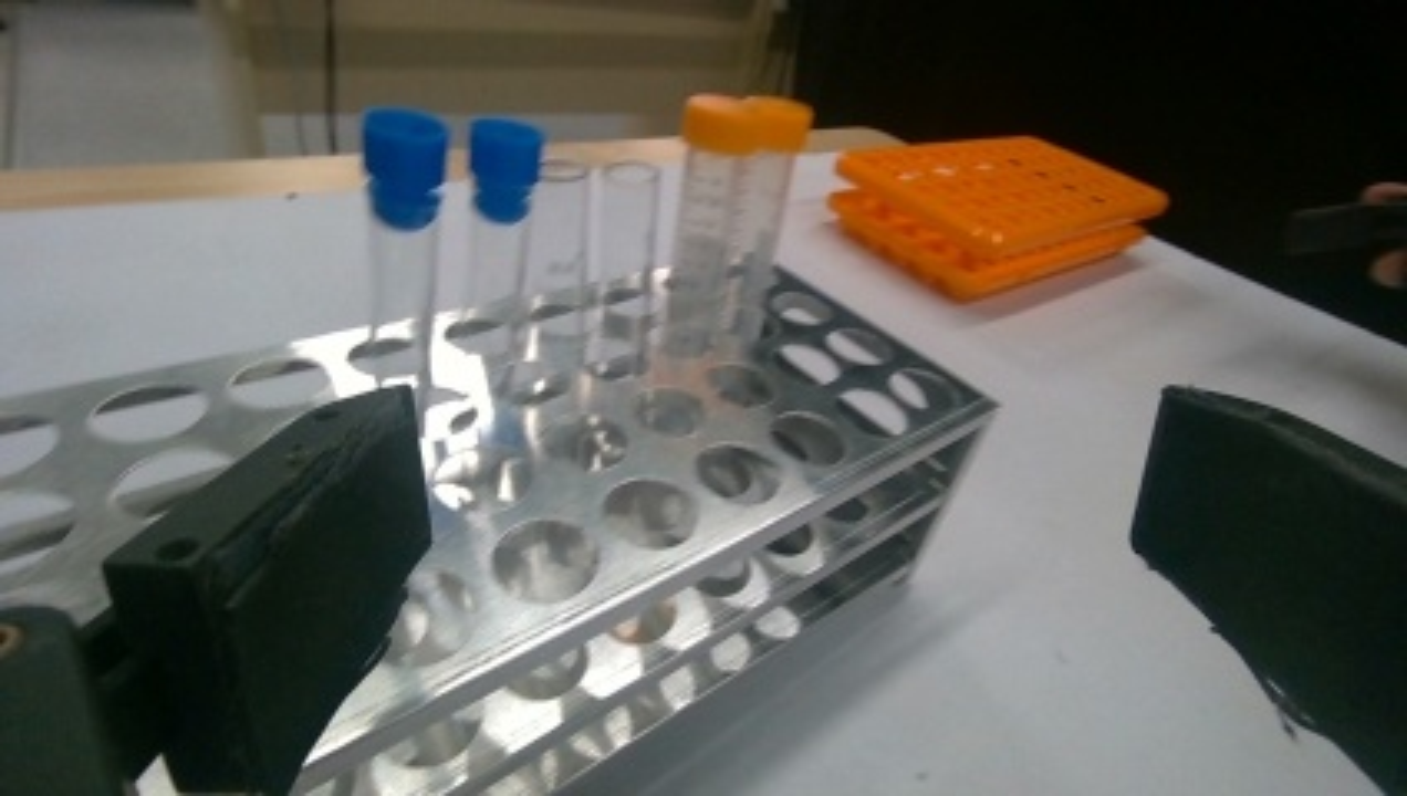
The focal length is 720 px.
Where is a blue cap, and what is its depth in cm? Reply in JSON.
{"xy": [403, 134], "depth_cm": 13.0}
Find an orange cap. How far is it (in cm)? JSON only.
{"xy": [721, 124], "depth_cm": 18.8}
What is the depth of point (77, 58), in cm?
236.3
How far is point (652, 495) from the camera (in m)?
0.150
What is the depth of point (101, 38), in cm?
255.3
